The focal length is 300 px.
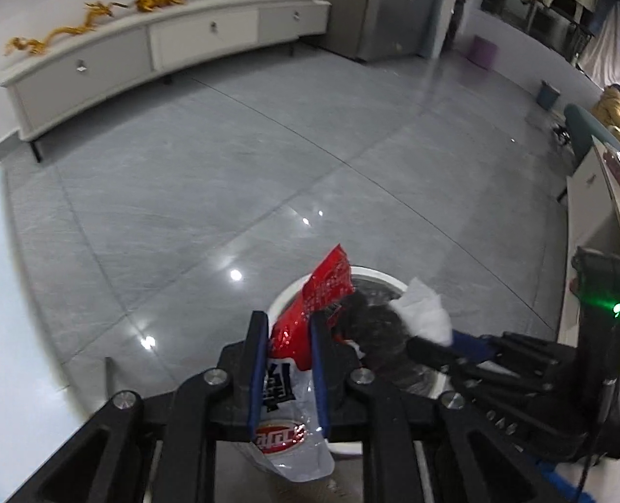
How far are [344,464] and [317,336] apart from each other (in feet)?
1.770

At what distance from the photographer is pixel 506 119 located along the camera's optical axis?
1653 mm

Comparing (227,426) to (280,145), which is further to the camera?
(280,145)

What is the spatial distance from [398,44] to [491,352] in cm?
227.7

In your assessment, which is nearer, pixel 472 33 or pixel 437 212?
pixel 437 212

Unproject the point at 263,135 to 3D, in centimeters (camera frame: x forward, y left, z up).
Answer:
(100.8, 16.3, 41.5)

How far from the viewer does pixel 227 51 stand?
47.59 inches

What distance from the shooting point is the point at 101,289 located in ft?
1.943

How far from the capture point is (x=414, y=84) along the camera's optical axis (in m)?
1.593

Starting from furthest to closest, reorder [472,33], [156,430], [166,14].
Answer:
[472,33]
[166,14]
[156,430]

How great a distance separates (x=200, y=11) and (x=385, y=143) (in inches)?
39.53

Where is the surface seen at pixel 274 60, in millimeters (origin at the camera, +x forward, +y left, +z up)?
(1480, 192, 1117)

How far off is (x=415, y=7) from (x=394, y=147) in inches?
58.85

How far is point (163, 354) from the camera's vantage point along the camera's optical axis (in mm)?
545

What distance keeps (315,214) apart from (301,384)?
0.731m

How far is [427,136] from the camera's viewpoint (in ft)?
3.950

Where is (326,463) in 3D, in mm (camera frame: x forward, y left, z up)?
(100, -8, -87)

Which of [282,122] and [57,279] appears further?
[282,122]

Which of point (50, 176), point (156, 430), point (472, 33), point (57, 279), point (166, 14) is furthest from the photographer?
point (472, 33)

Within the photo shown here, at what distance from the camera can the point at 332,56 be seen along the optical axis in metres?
1.651

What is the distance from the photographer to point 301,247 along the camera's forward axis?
75.1 cm

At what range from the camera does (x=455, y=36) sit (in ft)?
8.212

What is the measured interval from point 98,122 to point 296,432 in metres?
1.385
